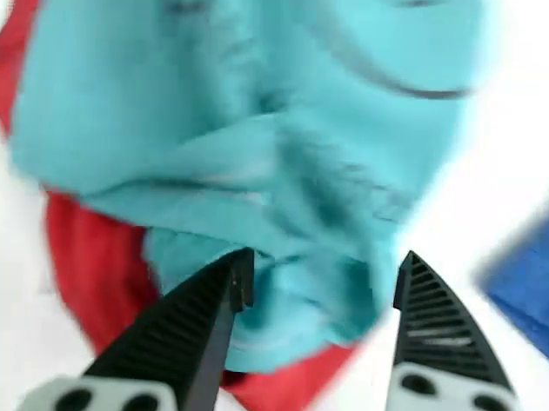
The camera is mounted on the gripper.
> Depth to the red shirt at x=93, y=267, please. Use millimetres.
Somewhere near 179 millimetres.
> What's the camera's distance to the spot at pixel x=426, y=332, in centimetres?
I'd say 9 centimetres.
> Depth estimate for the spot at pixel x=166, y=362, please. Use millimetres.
I'd say 84 millimetres.
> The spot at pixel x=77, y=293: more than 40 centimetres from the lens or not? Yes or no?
No
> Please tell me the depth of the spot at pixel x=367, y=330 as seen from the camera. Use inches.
Somewhere near 8 inches.
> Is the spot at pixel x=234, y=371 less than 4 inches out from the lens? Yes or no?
No
